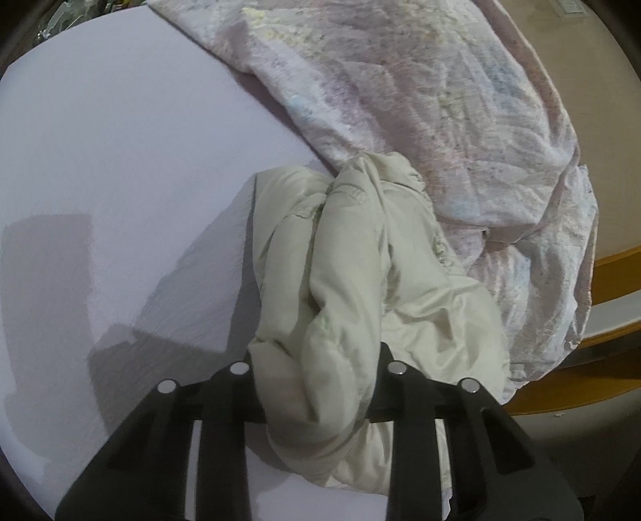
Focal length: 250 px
<question>please estimate depth for the crumpled floral quilt seen at (420, 120)
Tell me briefly.</question>
<answer>Estimated at 19.2 cm.</answer>
<question>Where in the image do you see the bunched cream padded garment, and how far from the camera (in cm)?</question>
<answer>(340, 280), 8.6 cm</answer>
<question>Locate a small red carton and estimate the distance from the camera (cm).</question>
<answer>There isn't a small red carton in this view.</answer>
